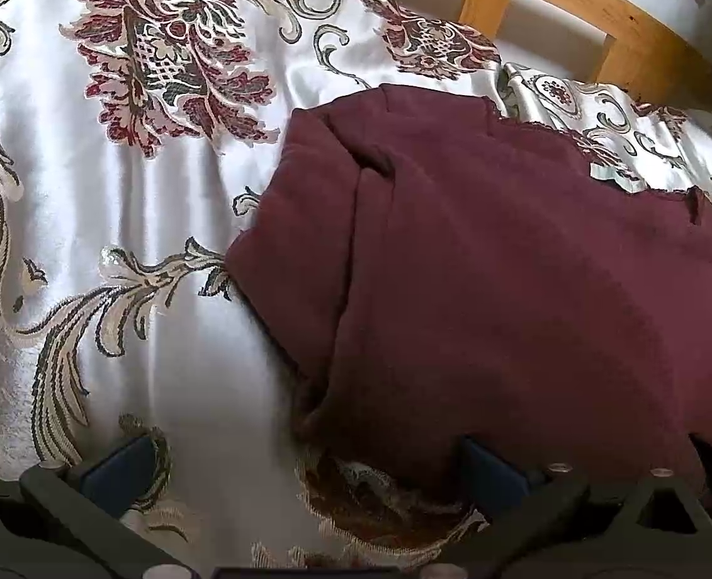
Query: Camera-to-point at column 502, row 27 range, in millimeters?
Result: 473 millimetres
Query: What's the camera depth reading for the point at column 362, row 348, in millimeters?
Result: 154 millimetres
Query: hey which is further back, the point at column 295, row 296 or the point at column 210, row 89
Result: the point at column 210, row 89
